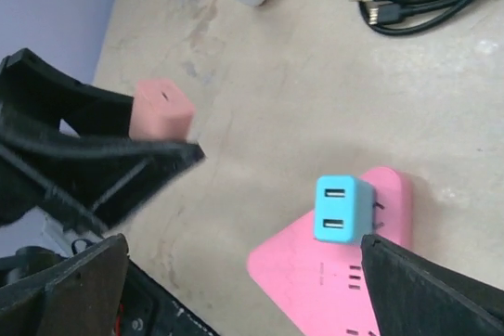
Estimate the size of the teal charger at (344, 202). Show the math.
Actual span ≈ 3.9 cm
Edges: (342, 242), (346, 175)
Span in pixels = √((346 - 342)² + (242 - 175)²) = 67 px
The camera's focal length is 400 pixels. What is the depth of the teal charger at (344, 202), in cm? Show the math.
Distance = focal length × actual span / span in pixels = 400 × 3.9 / 67 = 23.3 cm
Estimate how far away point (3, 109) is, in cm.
21.0
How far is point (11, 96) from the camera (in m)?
0.25
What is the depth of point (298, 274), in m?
0.29
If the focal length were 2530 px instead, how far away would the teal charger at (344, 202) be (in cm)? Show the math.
Distance = focal length × actual span / span in pixels = 2530 × 3.9 / 67 = 147.3 cm
